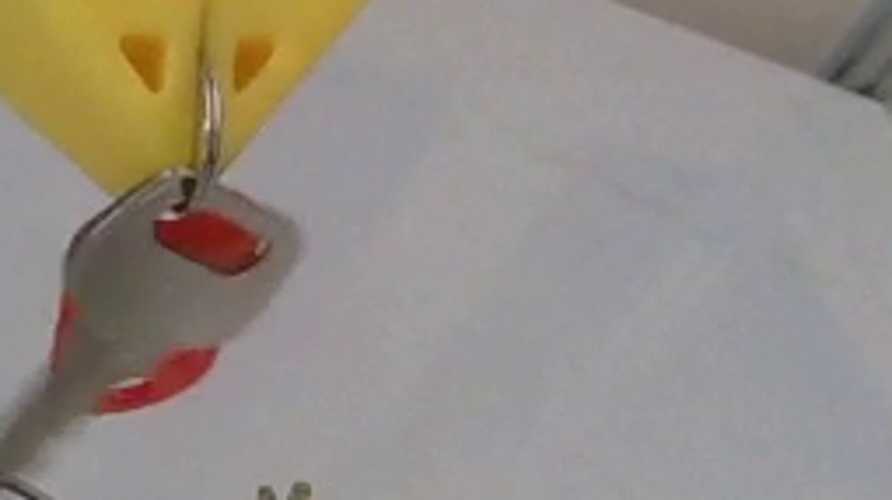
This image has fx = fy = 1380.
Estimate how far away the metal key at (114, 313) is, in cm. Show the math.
True span ≈ 1.6 cm
Edge pixels: (71, 247), (152, 369)
Span in the image = √((152 - 71)² + (369 - 247)²) = 146 px
Depth = focal length × true span / span in the image = 1380 × 1.6 / 146 = 15.1 cm
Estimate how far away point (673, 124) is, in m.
0.666
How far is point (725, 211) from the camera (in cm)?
61.8
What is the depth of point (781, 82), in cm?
77.2
